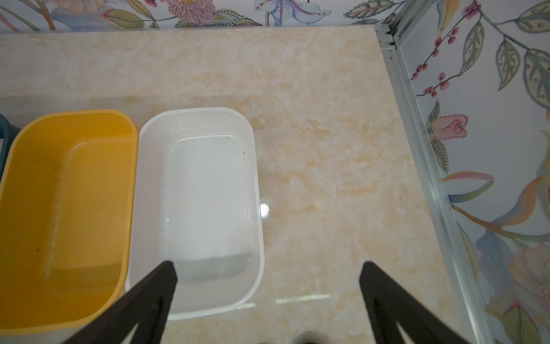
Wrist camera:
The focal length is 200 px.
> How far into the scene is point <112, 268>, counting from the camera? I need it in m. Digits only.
0.276
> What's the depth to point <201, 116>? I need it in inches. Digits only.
11.5
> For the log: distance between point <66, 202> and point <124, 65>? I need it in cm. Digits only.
24.7
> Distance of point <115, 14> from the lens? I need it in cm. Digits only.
37.1
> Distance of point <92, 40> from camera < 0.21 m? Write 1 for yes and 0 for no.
0
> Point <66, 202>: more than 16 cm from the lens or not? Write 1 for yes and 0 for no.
1
